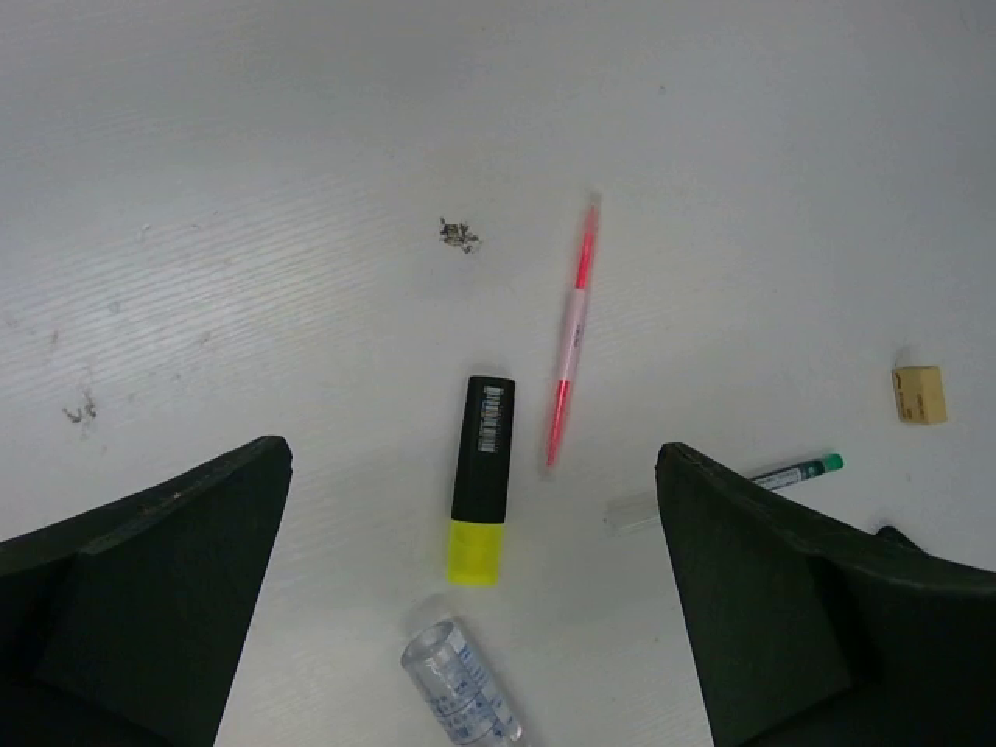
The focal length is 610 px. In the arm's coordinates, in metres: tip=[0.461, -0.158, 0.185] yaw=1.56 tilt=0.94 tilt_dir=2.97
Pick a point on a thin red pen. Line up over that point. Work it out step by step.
Thin red pen: at (570, 335)
Spot straight below the gripper: (414, 428)
Offset right in the image ≈ 0.079 m
Offset up in the image ≈ 0.049 m
Image right, in the arm's axes = (cos(yaw), sin(yaw)) = (cos(1.56), sin(1.56)) = (0.011, 1.000)
Image up, in the arm's axes = (-sin(yaw), cos(yaw)) = (-1.000, 0.011)
Move = offset right * image right + offset up * image up = 0.079 * (0.011, 1.000) + 0.049 * (-1.000, 0.011) = (-0.048, 0.080) m
Goal = tip + move = (0.461, -0.158) + (-0.048, 0.080) = (0.413, -0.078) m
Distance to move = sqrt((-0.048)^2 + 0.080^2) = 0.093 m
Lined up to begin with (within 0.02 m)? 0.093 >= 0.02, so no
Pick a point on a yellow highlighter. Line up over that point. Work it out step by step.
Yellow highlighter: at (480, 475)
Spot straight below the gripper: (414, 428)
Offset right in the image ≈ 0.031 m
Offset up in the image ≈ -0.023 m
Image right, in the arm's axes = (cos(yaw), sin(yaw)) = (cos(1.56), sin(1.56)) = (0.011, 1.000)
Image up, in the arm's axes = (-sin(yaw), cos(yaw)) = (-1.000, 0.011)
Move = offset right * image right + offset up * image up = 0.031 * (0.011, 1.000) + (-0.023) * (-1.000, 0.011) = (0.023, 0.031) m
Goal = tip + move = (0.461, -0.158) + (0.023, 0.031) = (0.484, -0.127) m
Distance to move = sqrt(0.023^2 + 0.031^2) = 0.039 m
Lined up to begin with (within 0.02 m)? 0.039 >= 0.02, so no
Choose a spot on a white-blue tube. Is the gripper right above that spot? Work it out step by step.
White-blue tube: at (459, 685)
Spot straight below the gripper: (414, 428)
Offset right in the image ≈ 0.020 m
Offset up in the image ≈ -0.122 m
Image right, in the arm's axes = (cos(yaw), sin(yaw)) = (cos(1.56), sin(1.56)) = (0.011, 1.000)
Image up, in the arm's axes = (-sin(yaw), cos(yaw)) = (-1.000, 0.011)
Move = offset right * image right + offset up * image up = 0.020 * (0.011, 1.000) + (-0.122) * (-1.000, 0.011) = (0.122, 0.019) m
Goal = tip + move = (0.461, -0.158) + (0.122, 0.019) = (0.583, -0.139) m
Distance to move = sqrt(0.122^2 + 0.019^2) = 0.123 m
Lined up (within 0.02 m)? 0.123 >= 0.02, so no
